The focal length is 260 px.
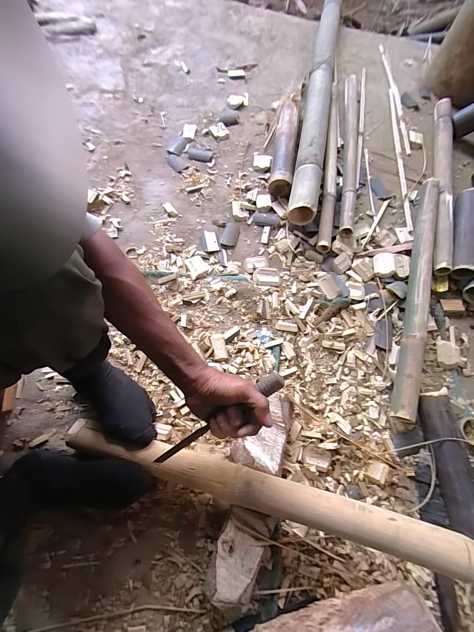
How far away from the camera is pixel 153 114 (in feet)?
2.70

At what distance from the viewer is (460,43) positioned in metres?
0.84

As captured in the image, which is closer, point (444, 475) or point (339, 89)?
point (444, 475)

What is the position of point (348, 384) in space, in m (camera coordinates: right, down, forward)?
(0.238, 0.149, 0.564)

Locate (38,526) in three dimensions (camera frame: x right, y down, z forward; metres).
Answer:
(-0.341, 0.362, 0.425)

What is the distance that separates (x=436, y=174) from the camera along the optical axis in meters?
0.76

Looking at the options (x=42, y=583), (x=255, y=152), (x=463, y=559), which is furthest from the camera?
(x=255, y=152)

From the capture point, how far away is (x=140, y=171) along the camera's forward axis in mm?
739

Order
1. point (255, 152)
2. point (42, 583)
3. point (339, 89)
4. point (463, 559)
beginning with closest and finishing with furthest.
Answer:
point (463, 559), point (42, 583), point (255, 152), point (339, 89)

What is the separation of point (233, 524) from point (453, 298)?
69.2 cm

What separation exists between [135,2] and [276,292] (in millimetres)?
1261

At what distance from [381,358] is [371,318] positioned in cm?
9.4

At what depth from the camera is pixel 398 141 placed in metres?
0.84

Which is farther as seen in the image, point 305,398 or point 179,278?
point 179,278

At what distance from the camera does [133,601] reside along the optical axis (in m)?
0.41

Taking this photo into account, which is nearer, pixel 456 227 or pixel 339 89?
pixel 456 227

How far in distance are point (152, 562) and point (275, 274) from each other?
0.61 meters

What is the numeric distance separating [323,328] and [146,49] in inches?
44.34

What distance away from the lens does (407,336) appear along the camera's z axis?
56.8 cm

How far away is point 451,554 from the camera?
0.35 m

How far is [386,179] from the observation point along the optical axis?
31.42 inches

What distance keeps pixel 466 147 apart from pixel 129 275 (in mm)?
1095

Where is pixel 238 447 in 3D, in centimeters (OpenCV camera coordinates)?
(0.2, 24.6, 47.7)
